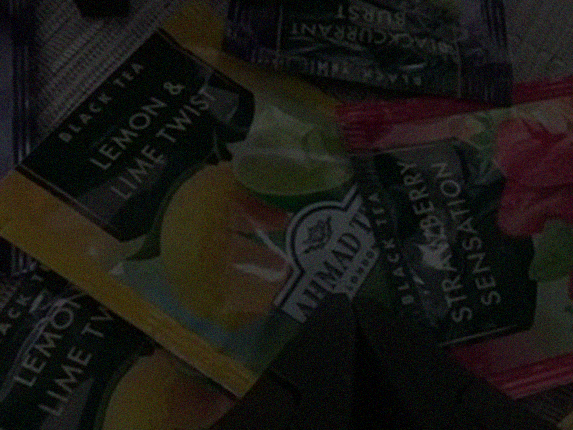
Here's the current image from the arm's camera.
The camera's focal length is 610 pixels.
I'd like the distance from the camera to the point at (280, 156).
12.5cm

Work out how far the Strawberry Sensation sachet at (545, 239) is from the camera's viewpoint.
12.0cm

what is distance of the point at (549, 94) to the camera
13.7cm

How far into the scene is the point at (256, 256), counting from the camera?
11.6cm

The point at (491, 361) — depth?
10.9cm

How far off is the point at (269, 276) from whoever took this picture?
11.4cm

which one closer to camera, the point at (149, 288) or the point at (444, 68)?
the point at (149, 288)

